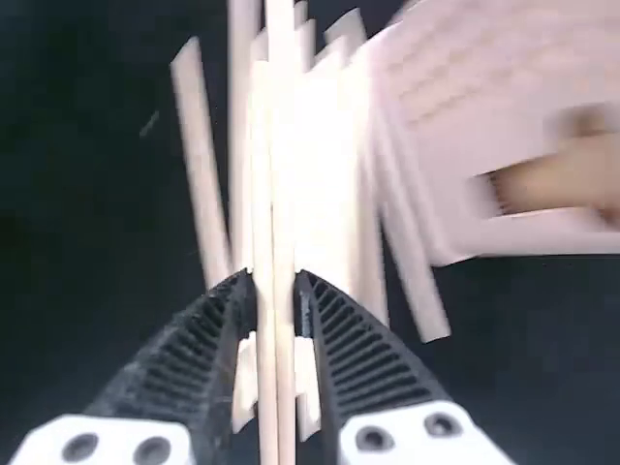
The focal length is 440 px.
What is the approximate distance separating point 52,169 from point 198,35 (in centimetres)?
10.2

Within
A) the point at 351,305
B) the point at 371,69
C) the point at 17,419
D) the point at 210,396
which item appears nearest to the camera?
the point at 210,396

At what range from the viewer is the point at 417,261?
0.871 feet

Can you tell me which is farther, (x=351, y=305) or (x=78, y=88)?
(x=78, y=88)

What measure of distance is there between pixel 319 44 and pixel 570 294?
22.9 centimetres

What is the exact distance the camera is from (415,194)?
0.858 ft

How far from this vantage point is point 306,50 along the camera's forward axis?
0.258 m

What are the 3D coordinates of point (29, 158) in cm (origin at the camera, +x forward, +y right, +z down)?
(21.4, -13.3, -3.3)

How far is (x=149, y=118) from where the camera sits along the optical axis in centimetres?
22.9

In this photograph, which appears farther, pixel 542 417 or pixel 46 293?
pixel 542 417

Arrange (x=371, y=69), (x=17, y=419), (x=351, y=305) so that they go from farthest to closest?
(x=371, y=69), (x=17, y=419), (x=351, y=305)

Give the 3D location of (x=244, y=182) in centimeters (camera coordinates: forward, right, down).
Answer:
(23.9, -3.3, -2.4)

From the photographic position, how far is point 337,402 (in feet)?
0.283

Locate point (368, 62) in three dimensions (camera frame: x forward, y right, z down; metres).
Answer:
(0.260, 0.038, -0.097)

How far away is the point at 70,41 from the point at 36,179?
7.2cm

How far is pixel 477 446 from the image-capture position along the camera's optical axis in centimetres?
7.2

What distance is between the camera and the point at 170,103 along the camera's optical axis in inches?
9.12

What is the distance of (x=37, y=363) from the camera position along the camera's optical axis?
207mm

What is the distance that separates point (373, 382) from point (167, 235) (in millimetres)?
162

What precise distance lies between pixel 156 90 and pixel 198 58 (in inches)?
1.13

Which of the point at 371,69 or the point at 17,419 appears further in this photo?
the point at 371,69

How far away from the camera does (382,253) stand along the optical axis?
260 mm

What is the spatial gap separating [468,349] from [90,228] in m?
0.224
